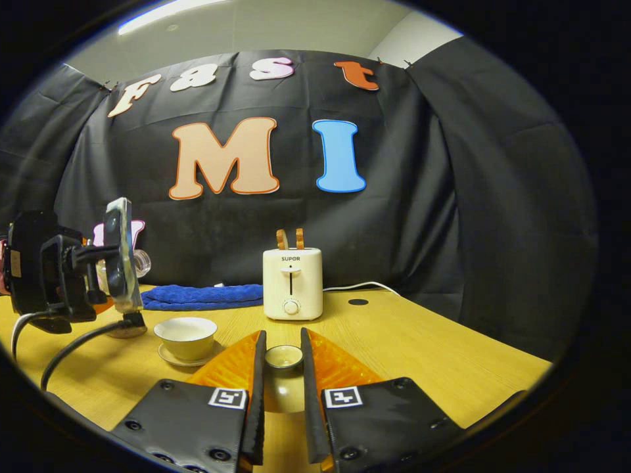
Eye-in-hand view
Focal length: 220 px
Which is nearer in depth, the point at 178,336 or the folded blue towel at 200,297? Answer: The point at 178,336
Which would the camera see as farther away: the cream toaster at 292,282 or the point at 378,123? Answer: The point at 378,123
So how far away from us is the point at 317,203 in this picture? [millimetres] Answer: 687 mm
how far apart the cream toaster at 292,282 and the folded blue towel at 200,297
[millimetres] Answer: 265 mm
How far does the point at 285,290 lie from the point of view of this shot? [millimetres] Answer: 416 mm
Need depth of the point at 195,334 from the camera. [millimetres] Answer: 225 mm
